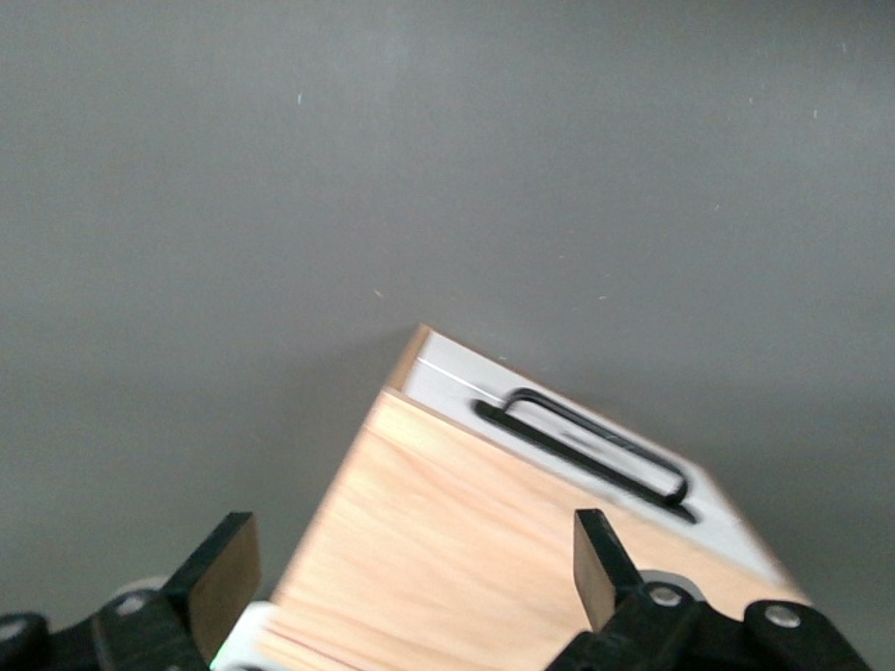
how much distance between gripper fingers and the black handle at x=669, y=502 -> 33.4 cm
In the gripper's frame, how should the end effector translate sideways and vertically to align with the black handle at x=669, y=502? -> right 18.4 cm, down 9.1 cm
